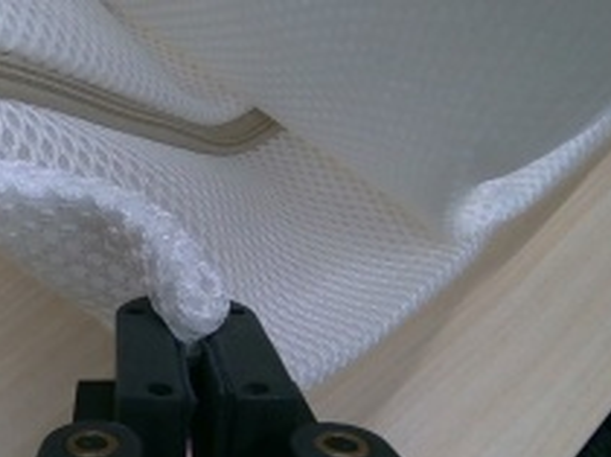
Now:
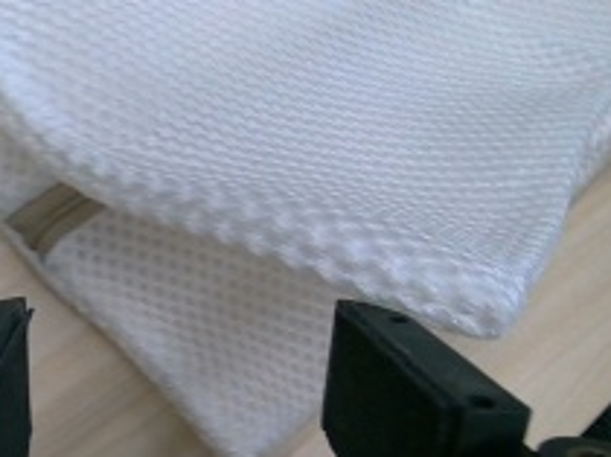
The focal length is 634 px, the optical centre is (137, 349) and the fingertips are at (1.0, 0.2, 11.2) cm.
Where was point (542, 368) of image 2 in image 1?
[475, 456]
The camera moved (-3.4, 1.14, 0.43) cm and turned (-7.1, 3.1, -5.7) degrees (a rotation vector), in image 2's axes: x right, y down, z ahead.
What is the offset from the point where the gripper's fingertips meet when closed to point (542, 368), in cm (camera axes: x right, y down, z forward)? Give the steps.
Match in image 1: (475, 456)
Lens distortion: small
Corrected for the turn = (475, 456) rotated by (7.1, -3.1, 5.7) degrees = (419, 405)
Shift in x = 419 - 542 = -123 px
Pixels from centre = 419 - 137 = 282 px
Depth = (focal length * move right - pixels from centre * move ahead) / shift = (634 * (-3.4) - 282 * 0.43) / (-123) = (-2155.6 - 121.26) / (-123) = -2276.86 / (-123) = 18.5 cm
Right of the camera: about 12.0 cm
Down from the camera: about 0.5 cm
From the fingertips = (right, down, depth) - fingertips = (12.0, 0.5, 18.5) - (1.0, 0.2, 11.2) = (11.0, 0.3, 7.3) cm
If I closed now, would that point be between the fingertips? no
